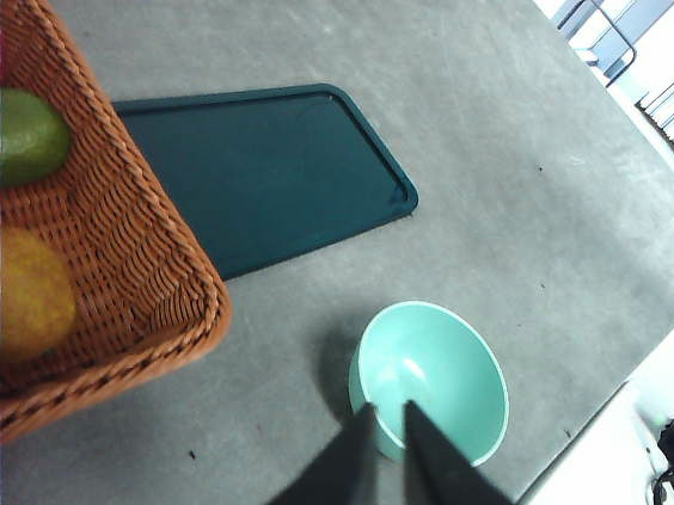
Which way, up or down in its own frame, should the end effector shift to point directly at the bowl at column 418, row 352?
down
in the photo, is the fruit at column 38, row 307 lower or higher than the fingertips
higher
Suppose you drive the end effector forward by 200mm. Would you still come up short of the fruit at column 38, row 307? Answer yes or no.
no
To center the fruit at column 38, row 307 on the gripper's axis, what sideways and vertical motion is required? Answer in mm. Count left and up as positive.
[+176, -33]
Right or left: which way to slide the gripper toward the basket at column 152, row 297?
left
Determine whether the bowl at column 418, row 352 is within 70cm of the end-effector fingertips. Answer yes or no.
yes
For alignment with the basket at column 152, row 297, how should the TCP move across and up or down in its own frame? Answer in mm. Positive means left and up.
[+143, -48]
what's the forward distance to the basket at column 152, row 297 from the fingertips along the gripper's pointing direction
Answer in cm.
19.7
